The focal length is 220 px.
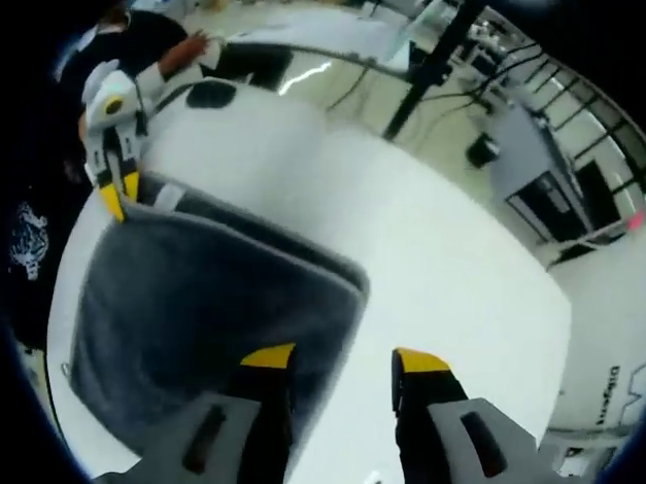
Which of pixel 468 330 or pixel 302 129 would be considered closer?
pixel 468 330

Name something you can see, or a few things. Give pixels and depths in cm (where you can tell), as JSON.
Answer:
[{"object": "towel", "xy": [202, 302], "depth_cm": 18.5}, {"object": "black stand", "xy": [429, 64]}]

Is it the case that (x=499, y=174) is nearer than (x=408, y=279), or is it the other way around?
(x=408, y=279)

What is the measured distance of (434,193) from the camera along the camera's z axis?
300 millimetres

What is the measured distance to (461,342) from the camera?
0.226 metres

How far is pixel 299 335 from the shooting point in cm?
19.0

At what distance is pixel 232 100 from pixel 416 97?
368 millimetres

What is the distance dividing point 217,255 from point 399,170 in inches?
10.54

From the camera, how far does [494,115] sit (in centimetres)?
164.8

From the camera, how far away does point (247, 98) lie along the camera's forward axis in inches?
11.83

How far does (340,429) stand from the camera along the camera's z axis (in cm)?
16.8

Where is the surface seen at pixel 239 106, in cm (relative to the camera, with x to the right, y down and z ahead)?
(-14.1, -22.2, 29.0)

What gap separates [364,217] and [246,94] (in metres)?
0.301

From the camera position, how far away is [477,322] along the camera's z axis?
0.240 m

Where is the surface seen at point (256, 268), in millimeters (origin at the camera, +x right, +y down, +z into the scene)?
(-65, 25, 205)

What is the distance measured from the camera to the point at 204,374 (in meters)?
0.160

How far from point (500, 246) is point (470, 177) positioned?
1.574m

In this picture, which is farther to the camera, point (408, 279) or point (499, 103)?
point (499, 103)
